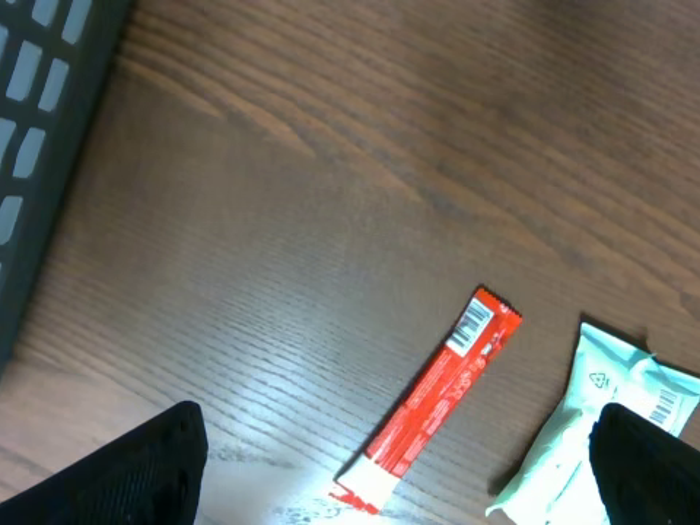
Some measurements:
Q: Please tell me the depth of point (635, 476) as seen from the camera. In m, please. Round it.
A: about 0.08 m
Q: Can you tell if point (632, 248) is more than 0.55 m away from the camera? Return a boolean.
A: false
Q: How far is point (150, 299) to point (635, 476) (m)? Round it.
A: about 0.29 m
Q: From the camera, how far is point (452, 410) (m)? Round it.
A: about 0.28 m
